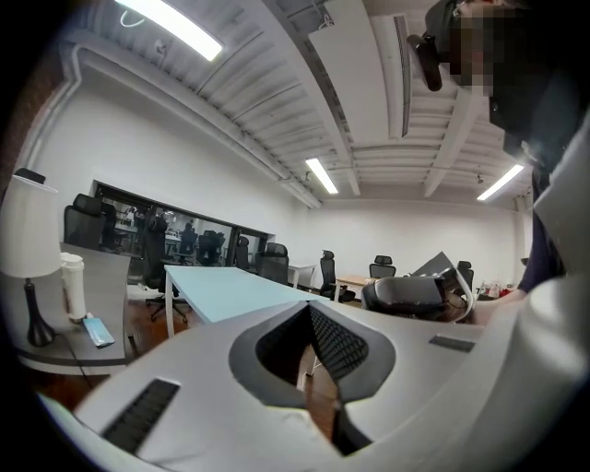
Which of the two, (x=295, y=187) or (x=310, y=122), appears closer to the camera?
(x=310, y=122)

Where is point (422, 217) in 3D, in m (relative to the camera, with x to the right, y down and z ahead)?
(2.675, -0.310, 2.605)

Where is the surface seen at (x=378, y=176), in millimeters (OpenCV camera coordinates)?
(1654, -1226, 2815)

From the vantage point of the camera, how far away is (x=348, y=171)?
8.103 ft

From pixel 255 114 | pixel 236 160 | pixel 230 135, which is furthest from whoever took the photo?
pixel 236 160

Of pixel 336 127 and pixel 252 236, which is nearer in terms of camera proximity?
pixel 336 127

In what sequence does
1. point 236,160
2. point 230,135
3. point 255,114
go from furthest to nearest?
point 236,160 > point 255,114 > point 230,135

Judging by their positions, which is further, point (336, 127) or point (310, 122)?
point (310, 122)

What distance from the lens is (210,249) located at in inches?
94.28

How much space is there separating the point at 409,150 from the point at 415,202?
4.731 feet

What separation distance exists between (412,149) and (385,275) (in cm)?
225.1

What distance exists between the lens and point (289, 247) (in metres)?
4.024

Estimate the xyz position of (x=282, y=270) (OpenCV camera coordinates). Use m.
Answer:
(-0.285, 0.508, 1.714)

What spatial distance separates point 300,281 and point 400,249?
8.462 ft

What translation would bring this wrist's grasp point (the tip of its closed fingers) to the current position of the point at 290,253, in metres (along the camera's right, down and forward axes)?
(-0.416, 0.621, 3.858)

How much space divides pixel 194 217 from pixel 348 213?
3.387 metres

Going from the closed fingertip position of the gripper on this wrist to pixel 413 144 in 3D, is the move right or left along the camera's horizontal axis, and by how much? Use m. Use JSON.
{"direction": "right", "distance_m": 1.714}

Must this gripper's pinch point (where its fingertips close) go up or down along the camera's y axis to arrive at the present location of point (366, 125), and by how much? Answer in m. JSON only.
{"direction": "up", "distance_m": 1.323}

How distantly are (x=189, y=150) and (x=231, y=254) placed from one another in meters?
2.088

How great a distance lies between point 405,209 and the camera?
2.823 meters

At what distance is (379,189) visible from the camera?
3164 millimetres

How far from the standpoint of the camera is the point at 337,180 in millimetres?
3297

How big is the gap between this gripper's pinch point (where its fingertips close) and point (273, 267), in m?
1.600

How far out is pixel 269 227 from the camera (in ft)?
10.954

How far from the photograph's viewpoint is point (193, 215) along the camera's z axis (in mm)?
1988

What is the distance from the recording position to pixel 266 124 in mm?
1905

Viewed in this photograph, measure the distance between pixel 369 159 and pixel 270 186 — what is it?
7.398 ft
